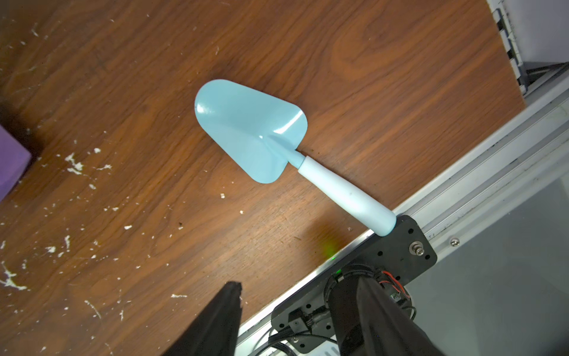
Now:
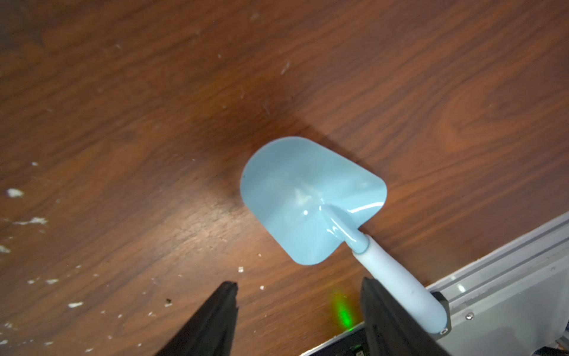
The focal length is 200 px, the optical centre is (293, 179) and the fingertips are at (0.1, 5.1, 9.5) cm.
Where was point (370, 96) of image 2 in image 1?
[274, 54]
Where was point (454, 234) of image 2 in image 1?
[395, 151]
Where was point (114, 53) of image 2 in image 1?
[134, 65]
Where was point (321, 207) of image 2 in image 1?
[262, 136]
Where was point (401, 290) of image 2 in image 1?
[339, 192]
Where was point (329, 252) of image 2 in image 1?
[280, 172]
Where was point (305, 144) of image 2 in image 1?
[228, 85]
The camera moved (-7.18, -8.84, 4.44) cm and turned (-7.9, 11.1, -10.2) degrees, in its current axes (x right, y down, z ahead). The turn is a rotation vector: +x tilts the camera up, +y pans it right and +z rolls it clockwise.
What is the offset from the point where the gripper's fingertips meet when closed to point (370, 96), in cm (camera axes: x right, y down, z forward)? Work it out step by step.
Match in image 1: (274, 54)
Lens distortion: small
With the camera's turn undone = (274, 54) rotated by (7.9, -11.1, 10.2) degrees = (258, 2)
Shift in x = 258 - 370 = -112 px
Pixels from centre = 258 - 293 = -35 px
Depth = (focal length * move right - pixels from centre * move ahead) / shift = (200 * (-7.18) - (-35) * 4.44) / (-112) = (-1436 - (-155.4)) / (-112) = -1280.6 / (-112) = 11.4 cm
Right of the camera: about 4.4 cm
Down from the camera: about -4.4 cm
Offset = (right, down, depth) - fingertips = (4.4, -4.4, 11.4) - (0.1, 5.1, 9.5) = (4.3, -9.5, 1.9) cm
Is that point where the fingertips would close? no
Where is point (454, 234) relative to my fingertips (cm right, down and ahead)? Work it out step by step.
Match in image 1: (395, 151)
Lens distortion: small
With the camera's turn undone = (395, 151) rotated by (7.9, -11.1, 10.2) degrees = (357, 140)
Shift in x = 357 - 454 = -97 px
Pixels from centre = 357 - 293 = 64 px
Depth = (focal length * move right - pixels from centre * move ahead) / shift = (200 * (-7.18) - 64 * 4.44) / (-97) = (-1436 - 284.16) / (-97) = -1720.16 / (-97) = 17.7 cm
Right of the camera: about 14.3 cm
Down from the camera: about 4.6 cm
Offset = (right, down, depth) - fingertips = (14.3, 4.6, 17.7) - (0.1, 5.1, 9.5) = (14.2, -0.5, 8.2) cm
Is that point where the fingertips would close? no
